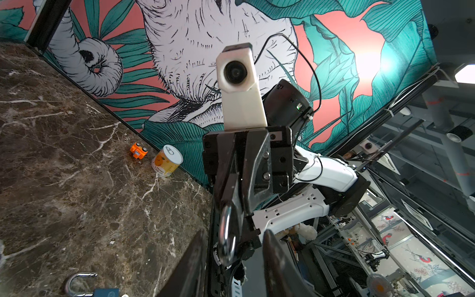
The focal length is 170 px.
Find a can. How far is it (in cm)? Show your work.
Pixel: (167, 160)
Opposite edges: (158, 153), (176, 168)
Size in the image = √((176 - 158)² + (168 - 153)²) = 23 px
True size ≈ 7.0 cm
Distance = focal length × true size / size in the image = 170 × 7.0 / 23 = 51.7 cm
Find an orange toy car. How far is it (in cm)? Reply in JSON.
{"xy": [138, 151], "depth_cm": 48.7}
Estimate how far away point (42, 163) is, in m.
0.312
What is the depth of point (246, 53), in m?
0.147
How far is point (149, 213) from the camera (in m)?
0.411
